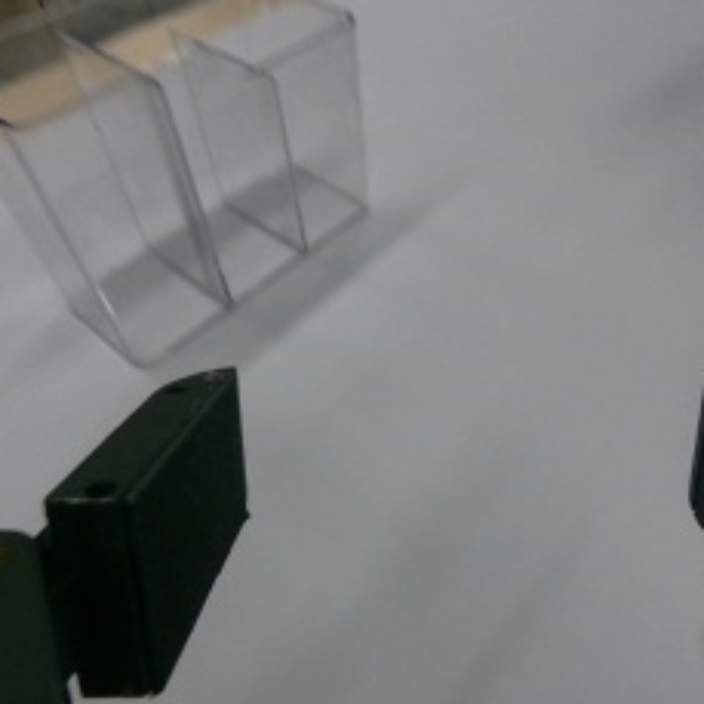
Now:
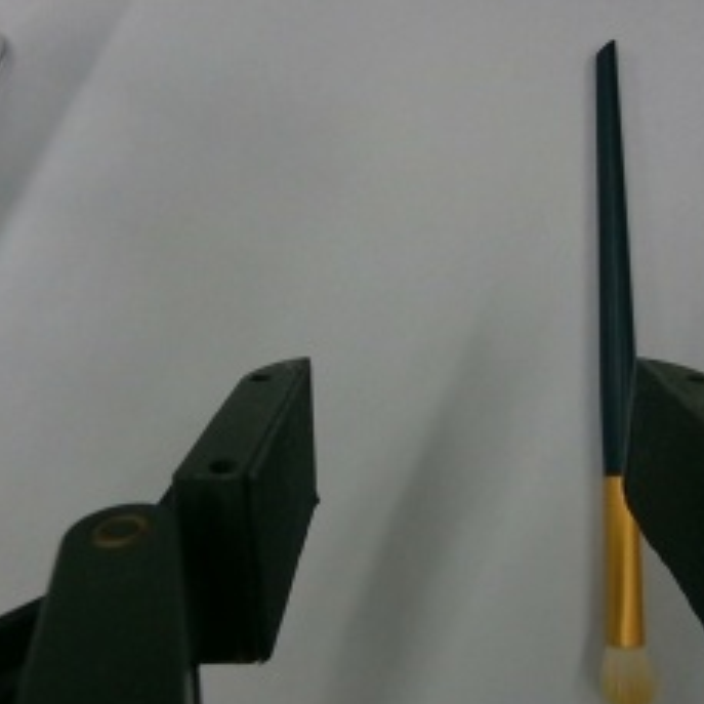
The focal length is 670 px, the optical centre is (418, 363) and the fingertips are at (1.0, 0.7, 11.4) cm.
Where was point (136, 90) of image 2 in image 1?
[440, 243]
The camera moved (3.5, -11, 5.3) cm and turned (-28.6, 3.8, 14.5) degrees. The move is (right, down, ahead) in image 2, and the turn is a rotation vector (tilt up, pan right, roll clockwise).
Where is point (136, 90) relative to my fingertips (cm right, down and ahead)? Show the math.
Match in image 1: (440, 243)
Lens distortion: small
Without the rotation = (440, 243) rotated by (28.6, -3.8, -14.5) degrees = (306, -167)
Shift in y = -167 - 90 = -257 px
Pixels from centre = -167 - 363 = -530 px
Depth = (focal length * move down - pixels from centre * move ahead) / shift = (670 * (-11) - (-530) * 5.3) / (-257) = (-7370 - (-2809)) / (-257) = -4561 / (-257) = 17.7 cm
Right of the camera = (x - centre x) * depth / focal length = (136 - 418) * 17.7 / 670 = -7.4 cm
Down from the camera = (y - centre y) * depth / focal length = (90 - 363) * 17.7 / 670 = -7.2 cm
From the fingertips = (right, down, depth) - fingertips = (-7.4, -7.2, 17.7) - (1.0, 0.7, 11.4) = (-8.4, -7.9, 6.3) cm
Between the fingers? no
